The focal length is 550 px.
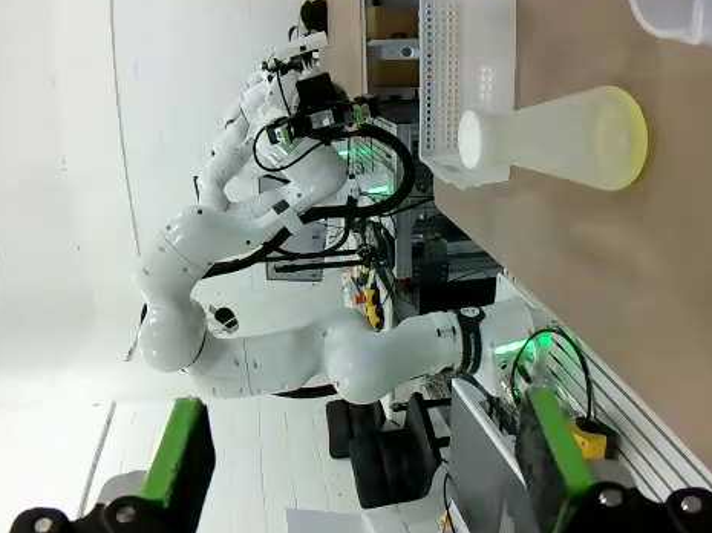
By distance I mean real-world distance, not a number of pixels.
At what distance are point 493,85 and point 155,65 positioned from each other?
4.265m

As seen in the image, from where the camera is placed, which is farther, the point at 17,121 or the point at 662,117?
the point at 17,121

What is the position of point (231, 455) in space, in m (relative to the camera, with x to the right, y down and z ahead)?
(-0.778, 1.196, 3.320)

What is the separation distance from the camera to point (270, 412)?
3.769 m

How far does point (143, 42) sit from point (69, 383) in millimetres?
2857

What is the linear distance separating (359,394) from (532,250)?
37.8 centimetres

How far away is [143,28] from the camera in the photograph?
4108 mm

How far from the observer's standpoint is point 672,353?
457 mm

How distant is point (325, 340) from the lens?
3.165 feet

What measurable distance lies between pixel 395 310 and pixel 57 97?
3720 millimetres

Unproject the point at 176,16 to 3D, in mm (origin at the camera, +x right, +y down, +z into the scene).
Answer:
(-1474, -2073, 4124)

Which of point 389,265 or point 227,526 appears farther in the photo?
point 227,526

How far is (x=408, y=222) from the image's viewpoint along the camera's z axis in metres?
2.038

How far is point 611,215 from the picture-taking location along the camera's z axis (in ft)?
1.775

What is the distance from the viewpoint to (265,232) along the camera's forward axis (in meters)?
0.935

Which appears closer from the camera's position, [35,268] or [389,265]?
[389,265]

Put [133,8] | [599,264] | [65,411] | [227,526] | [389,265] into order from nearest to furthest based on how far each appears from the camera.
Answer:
[599,264] → [389,265] → [227,526] → [65,411] → [133,8]

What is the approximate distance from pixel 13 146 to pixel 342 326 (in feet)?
15.135

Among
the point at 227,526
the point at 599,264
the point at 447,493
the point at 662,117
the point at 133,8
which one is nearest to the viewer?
the point at 662,117

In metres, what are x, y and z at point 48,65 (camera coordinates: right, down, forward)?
(-2.621, -1.720, 4.032)

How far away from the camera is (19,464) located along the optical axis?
9.848 ft

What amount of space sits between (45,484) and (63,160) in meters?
2.838

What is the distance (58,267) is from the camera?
4775 mm
